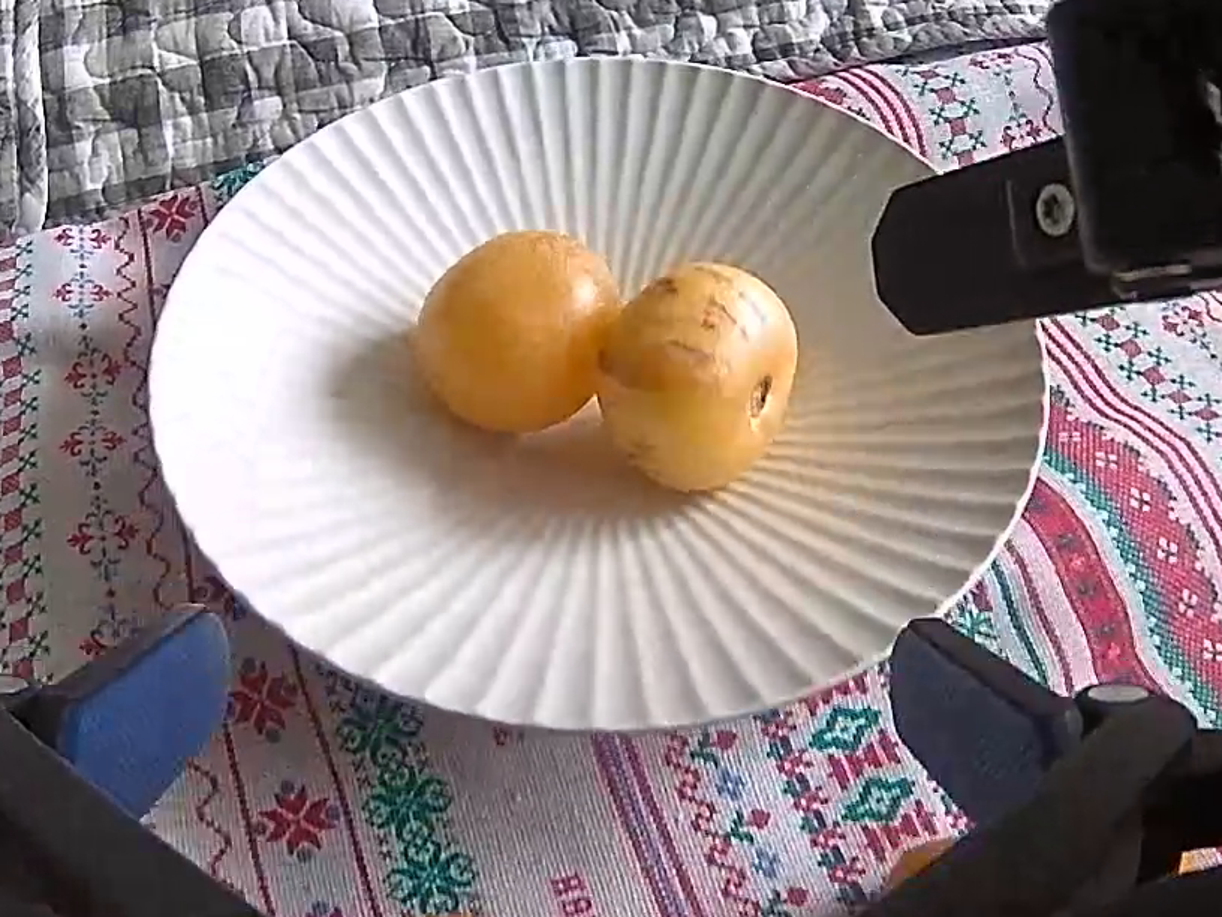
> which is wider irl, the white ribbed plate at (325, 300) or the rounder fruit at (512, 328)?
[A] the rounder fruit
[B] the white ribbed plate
B
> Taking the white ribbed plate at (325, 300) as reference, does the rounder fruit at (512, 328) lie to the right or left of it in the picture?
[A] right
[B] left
A
